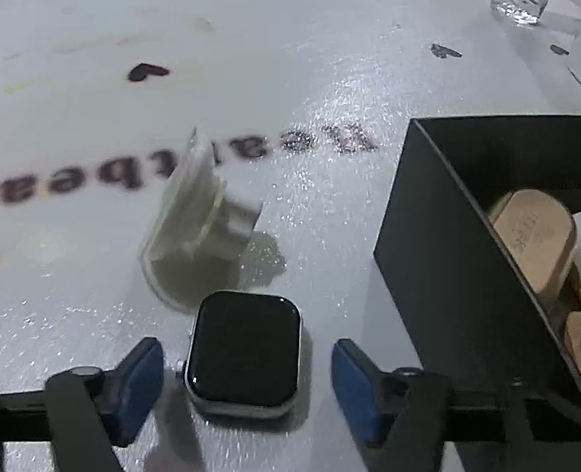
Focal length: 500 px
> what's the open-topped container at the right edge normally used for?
It's used for holding or sorting small items.
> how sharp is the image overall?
Somewhat soft and grainy.
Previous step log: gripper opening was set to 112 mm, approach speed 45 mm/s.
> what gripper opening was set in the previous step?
The gripper opening was set to 112 mm.
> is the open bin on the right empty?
No, there are items inside it.
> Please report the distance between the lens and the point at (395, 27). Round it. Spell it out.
Thirty-nine centimetres.
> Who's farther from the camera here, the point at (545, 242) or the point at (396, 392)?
The point at (545, 242).
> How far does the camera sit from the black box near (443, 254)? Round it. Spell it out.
Fifteen centimetres.
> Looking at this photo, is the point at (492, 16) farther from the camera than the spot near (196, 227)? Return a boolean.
True
